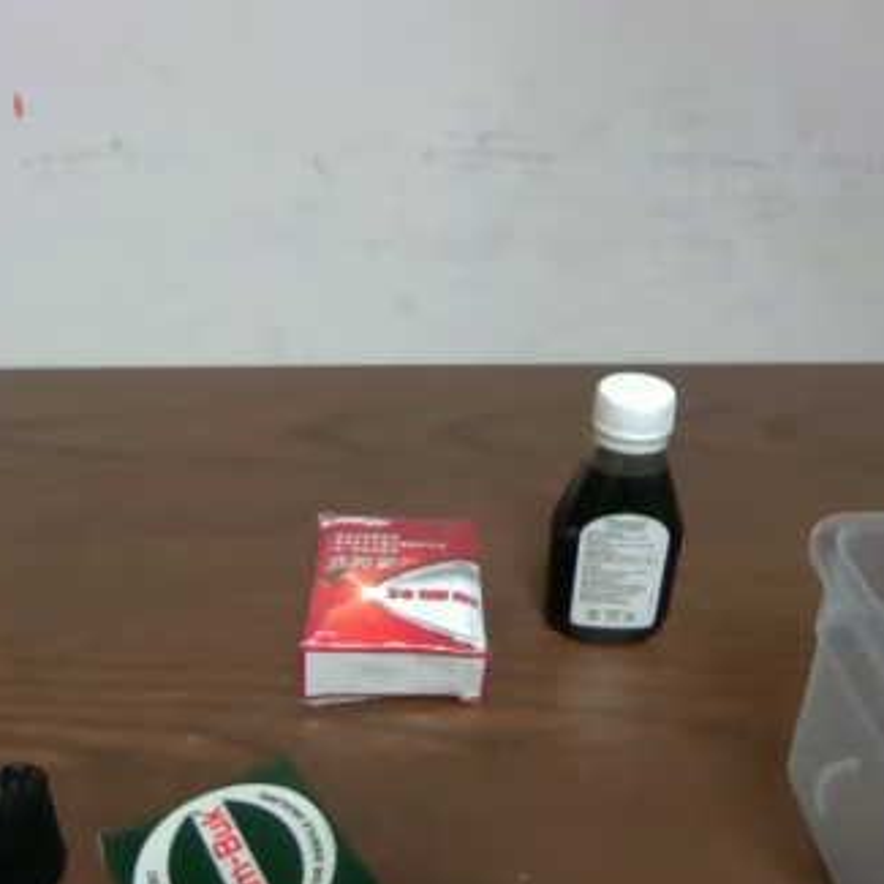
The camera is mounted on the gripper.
If the arm reached for the image centre instead of the white cap at (632, 395), which way would it need to shift to reach the white cap at (632, 395), right or left?
Answer: right
If both were moved onto an empty tray, which would take up less of its surface, the red box at (398, 597) or the white cap at (632, 395)?
Answer: the white cap
Swinging the camera to the left, is the white cap at (632, 395) lost from view earlier or later than the middle of the current shot?
Answer: earlier
